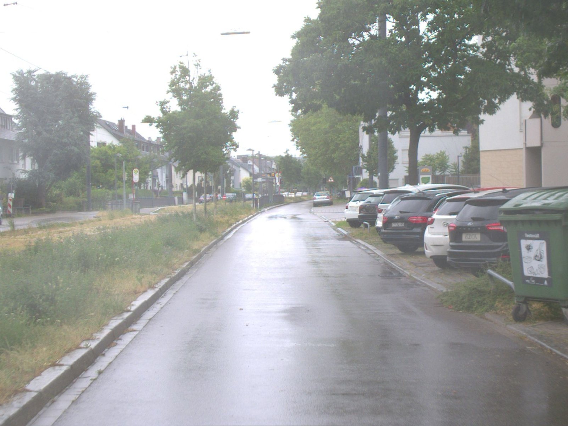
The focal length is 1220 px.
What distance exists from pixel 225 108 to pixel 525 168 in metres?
22.9

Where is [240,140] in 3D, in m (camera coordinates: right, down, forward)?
(-1.73, -2.90, 48.83)

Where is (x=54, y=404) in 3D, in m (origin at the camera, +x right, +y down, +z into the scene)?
(-1.61, 1.34, 8.55)

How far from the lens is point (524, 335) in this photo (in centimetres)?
1295

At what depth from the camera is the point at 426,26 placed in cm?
4647

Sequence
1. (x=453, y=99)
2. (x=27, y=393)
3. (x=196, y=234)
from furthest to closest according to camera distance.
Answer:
(x=453, y=99), (x=196, y=234), (x=27, y=393)

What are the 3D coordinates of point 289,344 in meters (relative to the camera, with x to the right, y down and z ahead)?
(0.05, 1.30, 12.19)

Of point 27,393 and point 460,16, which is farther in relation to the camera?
point 460,16

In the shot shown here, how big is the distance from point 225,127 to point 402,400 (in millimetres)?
34635

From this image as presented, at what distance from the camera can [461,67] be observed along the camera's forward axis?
40555mm

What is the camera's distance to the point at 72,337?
38.1 feet

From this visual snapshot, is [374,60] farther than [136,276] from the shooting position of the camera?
Yes

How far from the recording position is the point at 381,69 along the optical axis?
1582 inches

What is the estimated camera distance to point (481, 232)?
19217 millimetres

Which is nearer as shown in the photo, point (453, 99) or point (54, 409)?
point (54, 409)

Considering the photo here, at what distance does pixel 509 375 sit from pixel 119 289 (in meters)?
7.92

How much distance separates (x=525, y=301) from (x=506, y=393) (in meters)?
4.58

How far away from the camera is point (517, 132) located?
60574mm

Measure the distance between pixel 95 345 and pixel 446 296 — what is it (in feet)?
25.2

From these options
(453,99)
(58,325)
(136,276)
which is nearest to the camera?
(58,325)

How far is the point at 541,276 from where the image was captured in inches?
523

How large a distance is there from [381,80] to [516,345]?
28311 millimetres

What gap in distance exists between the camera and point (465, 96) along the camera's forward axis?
1741 inches
